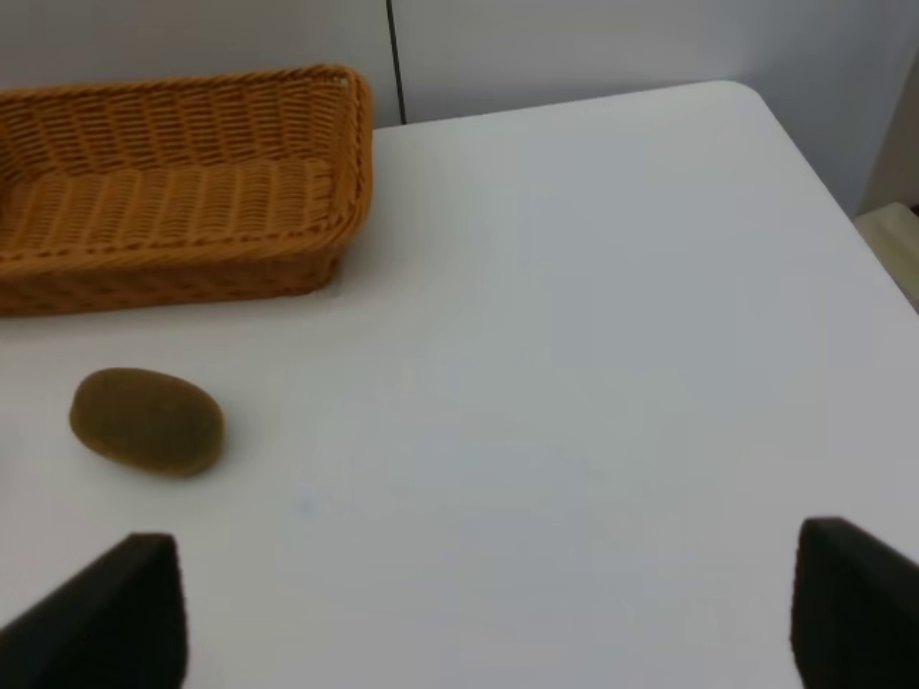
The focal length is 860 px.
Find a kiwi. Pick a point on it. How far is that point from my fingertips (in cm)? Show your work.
Where the fingertips would meet: at (490, 572), depth ≈ 12.0 cm
Kiwi: at (145, 419), depth ≈ 43.0 cm
Forward = object depth − fingertip depth = 43.0 − 12.0 = 31.0 cm
Right of the fingertips ≈ -15.8 cm
Down from the fingertips ≈ 0.3 cm
Total distance = √(forward² + right² + down²) = √(31.0² + (-15.8)² + 0.3²) = 34.8 cm
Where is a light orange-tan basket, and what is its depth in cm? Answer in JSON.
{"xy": [198, 187], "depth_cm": 62.9}
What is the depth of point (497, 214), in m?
0.59
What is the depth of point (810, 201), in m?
0.58
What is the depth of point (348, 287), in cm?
55.2
